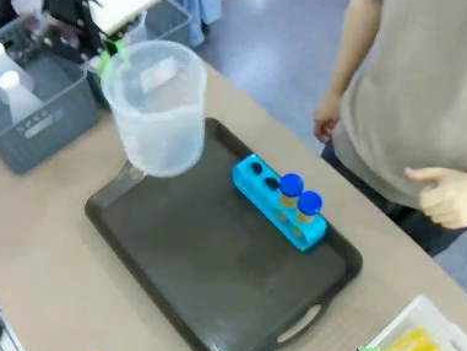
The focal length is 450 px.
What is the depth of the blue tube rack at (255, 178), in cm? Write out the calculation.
Actual size ~ 17.4 cm
Opposite edges: (239, 162), (317, 240)
Size in pixels = sqrt((317 - 239)**2 + (240 - 162)**2) = 110 px
Depth = focal length * actual size / size in pixels = 450 * 17.4 / 110 = 71.2 cm
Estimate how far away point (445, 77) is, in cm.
55.6
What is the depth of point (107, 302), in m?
0.680
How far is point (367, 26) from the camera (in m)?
0.693
